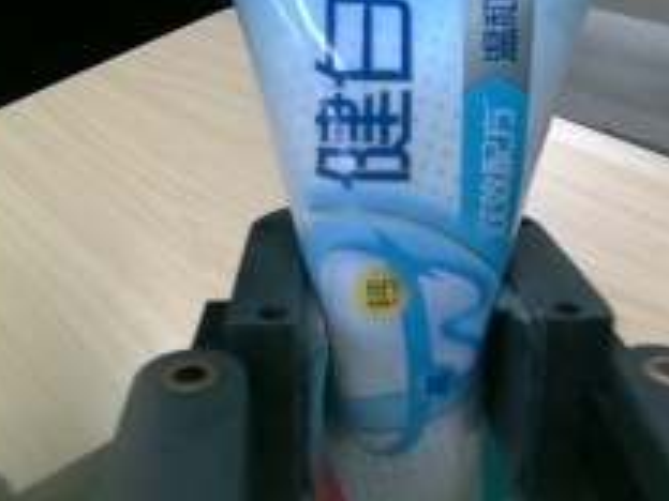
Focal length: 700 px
What depth does the camera see the surface at <98, 354> at? Round it. -> About 0.27 m
Depth of the surface at <474, 56> from the viewer? Round it. -> About 0.07 m
Camera-to-surface at <667, 81> range? Round it. -> About 1.42 m
Does the surface at <529, 242> lie beyond 0.2 m of the camera? Yes or no? -> No
What's the distance from my viewpoint to the surface at <78, 46>? Round it. -> About 0.89 m
